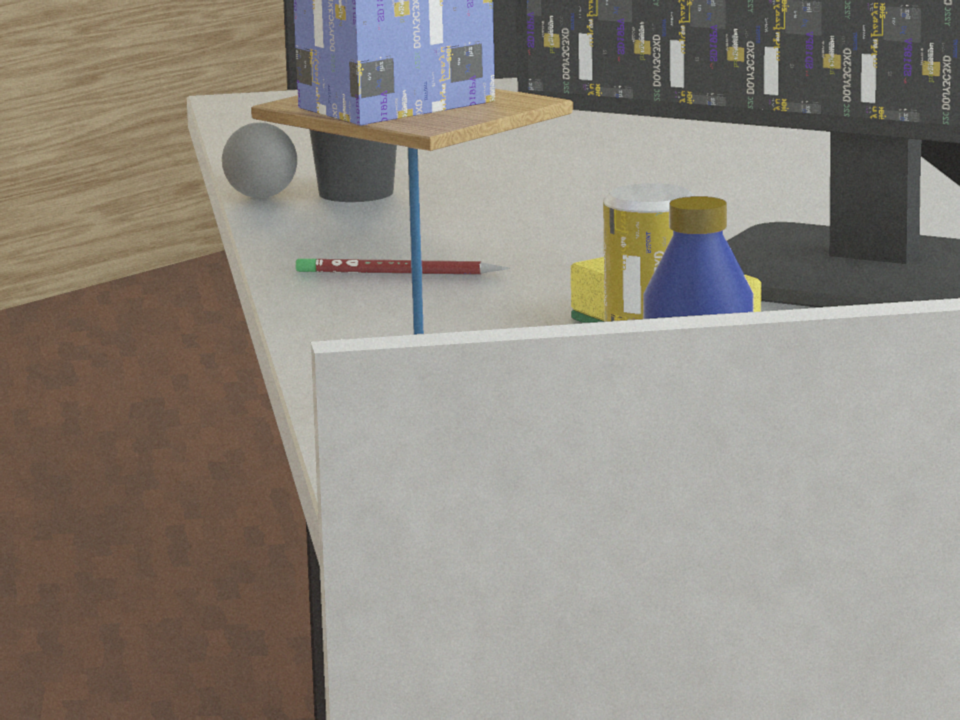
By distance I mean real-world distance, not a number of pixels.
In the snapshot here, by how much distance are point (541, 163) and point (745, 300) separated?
2.709ft

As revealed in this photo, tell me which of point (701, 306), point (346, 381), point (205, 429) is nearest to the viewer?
point (346, 381)

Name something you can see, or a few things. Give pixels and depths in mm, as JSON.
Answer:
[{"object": "ball", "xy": [259, 160], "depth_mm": 2322}]

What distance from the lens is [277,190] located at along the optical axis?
2.341 meters

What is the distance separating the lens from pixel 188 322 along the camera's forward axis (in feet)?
16.451

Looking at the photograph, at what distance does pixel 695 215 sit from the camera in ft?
5.313

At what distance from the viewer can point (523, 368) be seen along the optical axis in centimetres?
151.8

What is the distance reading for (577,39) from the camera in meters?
2.148

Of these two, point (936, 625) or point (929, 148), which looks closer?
point (936, 625)

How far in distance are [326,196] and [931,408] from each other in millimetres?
870

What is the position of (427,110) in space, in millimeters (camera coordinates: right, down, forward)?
(-29, -140, 1755)

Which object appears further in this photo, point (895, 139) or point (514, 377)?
point (895, 139)

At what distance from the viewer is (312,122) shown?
175.8 cm

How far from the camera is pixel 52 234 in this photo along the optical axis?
5163 millimetres

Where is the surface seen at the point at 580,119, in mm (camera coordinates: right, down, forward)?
(83, -199, 2592)

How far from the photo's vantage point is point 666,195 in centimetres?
176.9

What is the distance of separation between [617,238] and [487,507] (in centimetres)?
28.0

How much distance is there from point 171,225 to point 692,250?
378.3 cm
